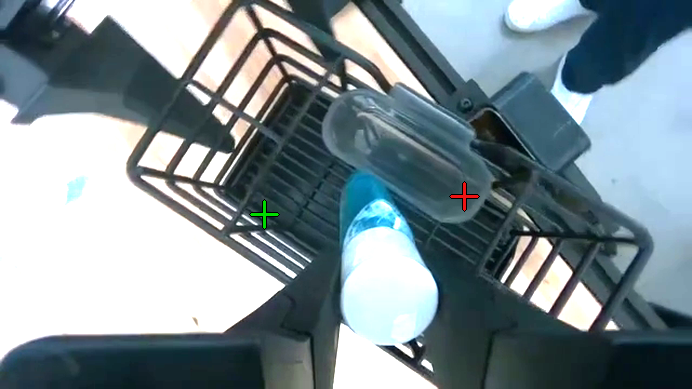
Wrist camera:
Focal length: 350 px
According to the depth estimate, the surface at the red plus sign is 11.8 cm from the camera.
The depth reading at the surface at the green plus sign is 21.1 cm.
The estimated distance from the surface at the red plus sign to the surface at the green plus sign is 12.9 cm.
